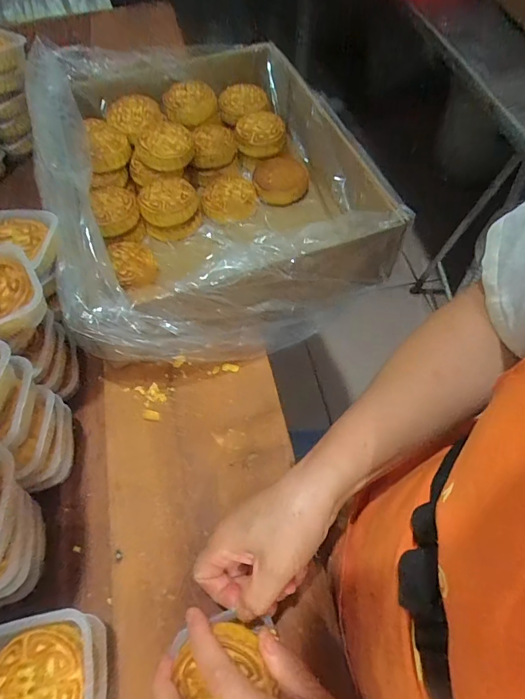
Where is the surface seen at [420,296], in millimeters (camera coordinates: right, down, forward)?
(459, -154, 1251)

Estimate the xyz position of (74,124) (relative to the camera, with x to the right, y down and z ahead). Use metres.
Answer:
(-0.221, -0.265, 0.505)

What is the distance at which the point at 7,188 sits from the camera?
624 millimetres

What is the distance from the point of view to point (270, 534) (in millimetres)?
295

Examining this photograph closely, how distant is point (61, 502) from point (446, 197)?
953 mm

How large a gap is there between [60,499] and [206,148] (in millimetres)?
445

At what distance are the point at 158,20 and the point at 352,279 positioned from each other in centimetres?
70.2

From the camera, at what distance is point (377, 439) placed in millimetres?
312

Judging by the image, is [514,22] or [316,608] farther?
[514,22]

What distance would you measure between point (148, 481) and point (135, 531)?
0.044 metres

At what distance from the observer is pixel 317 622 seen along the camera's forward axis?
13.31 inches

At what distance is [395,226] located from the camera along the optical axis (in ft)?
1.390

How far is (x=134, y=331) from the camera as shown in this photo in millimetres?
382

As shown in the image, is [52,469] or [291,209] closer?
[52,469]

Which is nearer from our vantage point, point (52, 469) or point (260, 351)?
point (52, 469)

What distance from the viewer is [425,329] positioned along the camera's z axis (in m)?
0.349

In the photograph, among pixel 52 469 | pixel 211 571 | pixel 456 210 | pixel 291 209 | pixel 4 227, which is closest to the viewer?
pixel 211 571

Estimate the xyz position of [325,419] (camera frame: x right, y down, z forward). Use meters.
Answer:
(0.167, 0.185, 1.132)

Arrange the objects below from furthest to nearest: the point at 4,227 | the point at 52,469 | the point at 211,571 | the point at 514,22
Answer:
1. the point at 514,22
2. the point at 4,227
3. the point at 52,469
4. the point at 211,571

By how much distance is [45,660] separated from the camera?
11.10 inches

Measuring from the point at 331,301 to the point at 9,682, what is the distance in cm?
40.3

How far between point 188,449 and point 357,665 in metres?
0.220

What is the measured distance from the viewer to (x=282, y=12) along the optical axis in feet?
2.626
